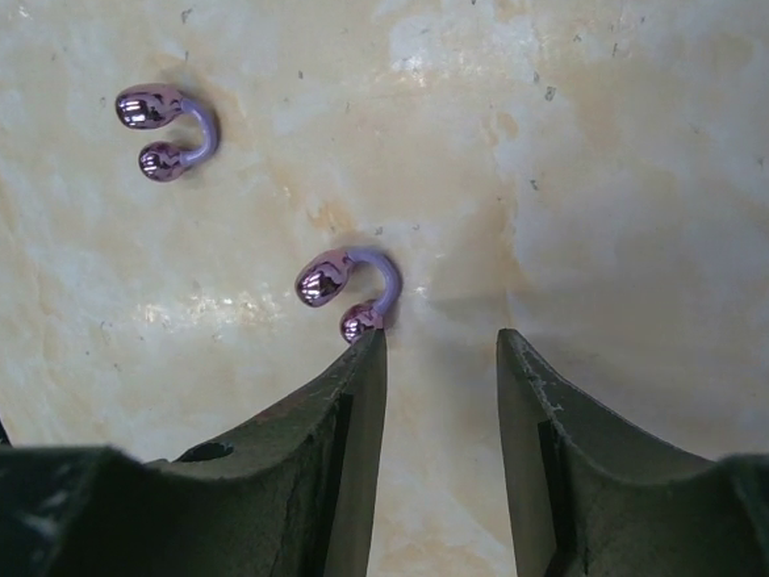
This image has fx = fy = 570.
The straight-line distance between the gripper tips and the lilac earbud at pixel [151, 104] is 4.2in.
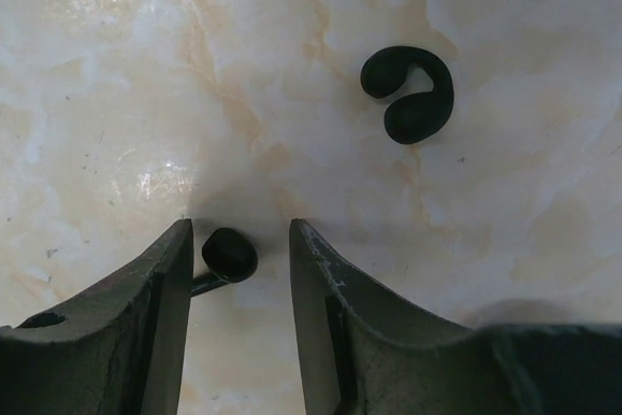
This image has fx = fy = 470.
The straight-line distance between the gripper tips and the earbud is 2.5in.
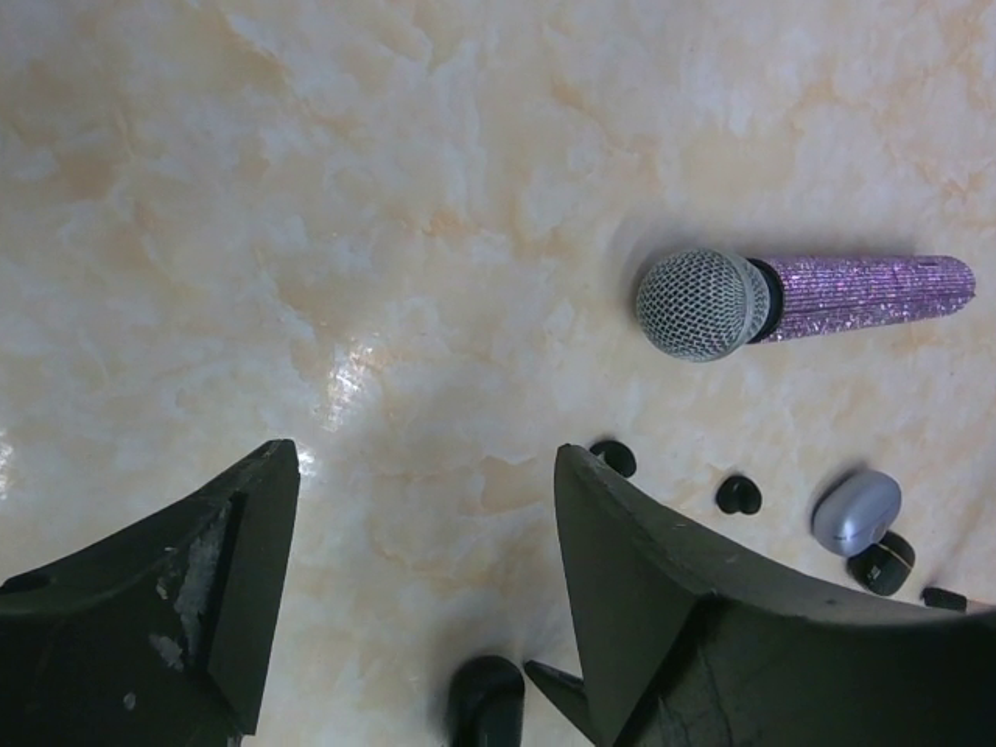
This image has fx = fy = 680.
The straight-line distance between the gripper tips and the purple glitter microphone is 7.1in.
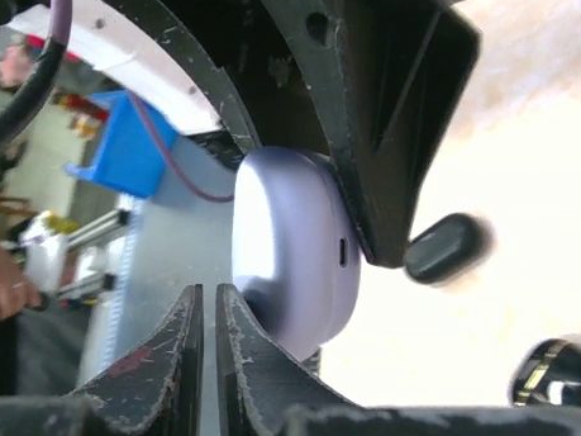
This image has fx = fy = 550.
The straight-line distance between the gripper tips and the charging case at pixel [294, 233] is 1.1in.
